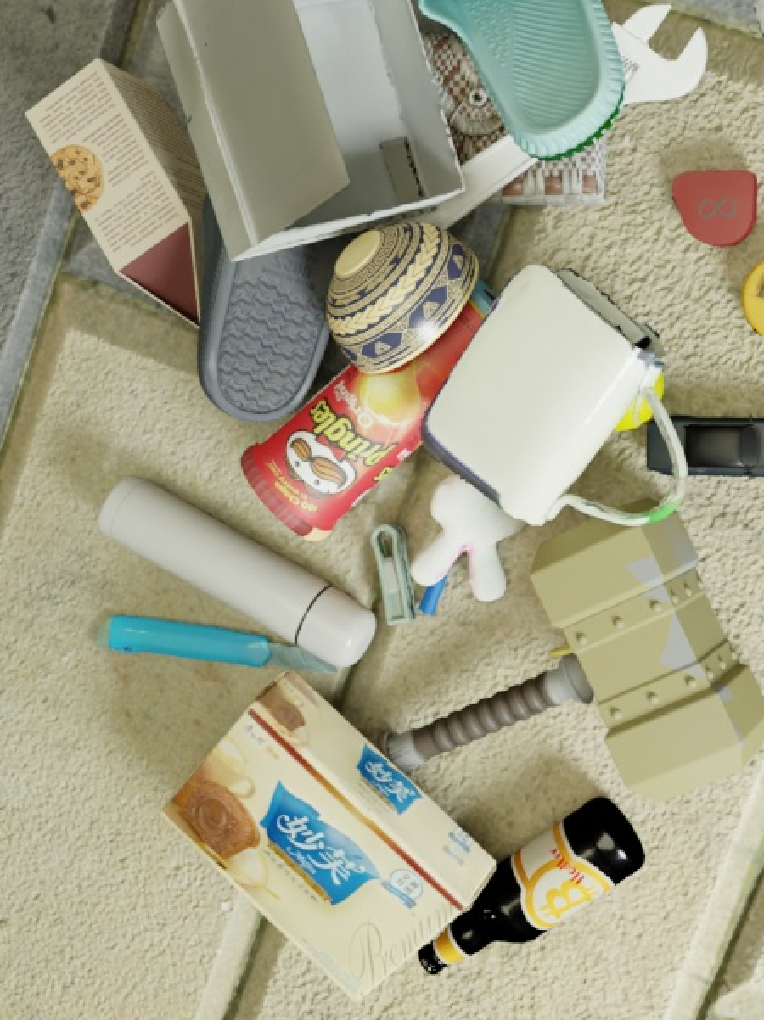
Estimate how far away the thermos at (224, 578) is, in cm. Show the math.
Opposite edges: (106, 496), (369, 646)
True span parallel to the image plane ≈ 22.7 cm
Span in pixels = √((369 − 106)² + (646 − 496)²) = 303 px
Focal length ≈ 1560 px
Depth = focal length × true span ÷ span in pixels = 1560 × 22.7 ÷ 303 = 116.9 cm
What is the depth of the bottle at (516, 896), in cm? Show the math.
Opposite edges: (422, 968), (631, 824)
True span parallel to the image plane ≈ 18.2 cm
Span in pixels = √((631 − 422)² + (968 − 824)²) = 254 px
Depth = focal length × true span ÷ span in pixels = 1560 × 18.2 ÷ 254 = 111.8 cm
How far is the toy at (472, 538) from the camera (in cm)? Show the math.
Opposite edges: (456, 475), (423, 587)
True span parallel to the image plane ≈ 8.4 cm
Span in pixels = √((456 − 423)² + (587 − 475)²) = 117 px
Depth = focal length × true span ÷ span in pixels = 1560 × 8.4 ÷ 117 = 112.0 cm
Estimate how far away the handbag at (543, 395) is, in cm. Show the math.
Opposite edges: (608, 298), (464, 482)
True span parallel to the image plane ≈ 15.4 cm
Span in pixels = √((608 − 464)² + (482 − 298)²) = 234 px
Depth = focal length × true span ÷ span in pixels = 1560 × 15.4 ÷ 234 = 102.7 cm
